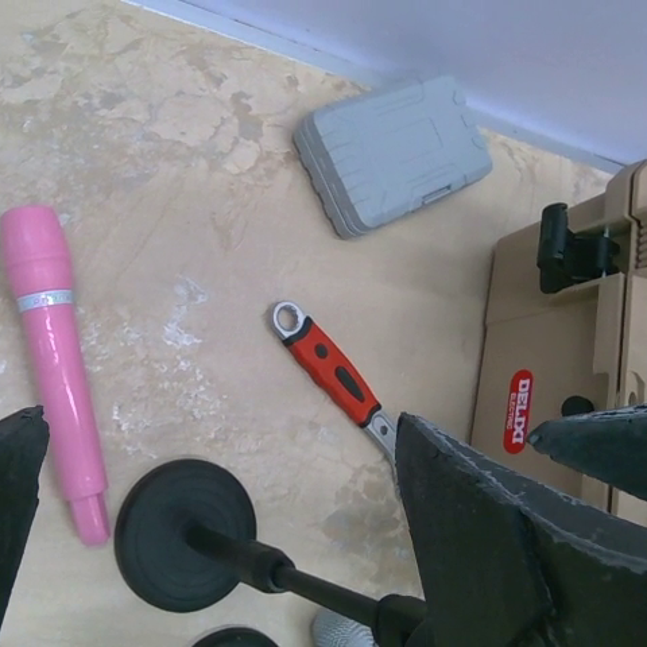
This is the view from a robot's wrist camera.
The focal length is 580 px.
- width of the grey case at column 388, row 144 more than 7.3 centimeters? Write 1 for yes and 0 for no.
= 1
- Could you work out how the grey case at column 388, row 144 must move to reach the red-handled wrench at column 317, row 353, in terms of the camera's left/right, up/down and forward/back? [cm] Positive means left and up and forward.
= [+7.0, -19.1, -3.4]
